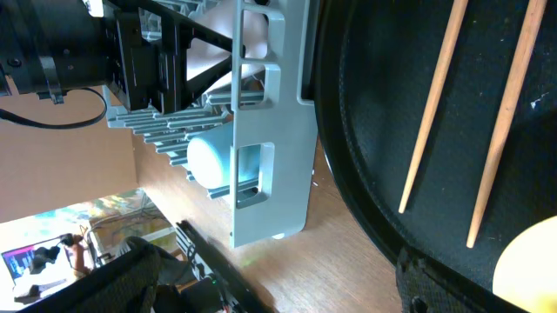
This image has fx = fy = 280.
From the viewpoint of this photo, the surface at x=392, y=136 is 23.8 cm away.
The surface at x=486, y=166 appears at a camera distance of 18.8 cm.
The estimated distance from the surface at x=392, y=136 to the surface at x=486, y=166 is 7.0 cm.
